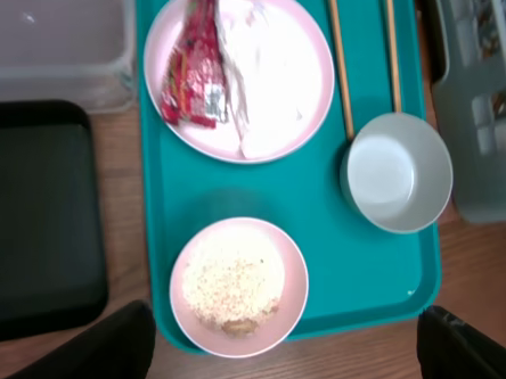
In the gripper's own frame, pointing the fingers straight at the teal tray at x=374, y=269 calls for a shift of 93 mm to the right and 183 mm down.
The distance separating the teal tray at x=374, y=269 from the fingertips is 327 mm.
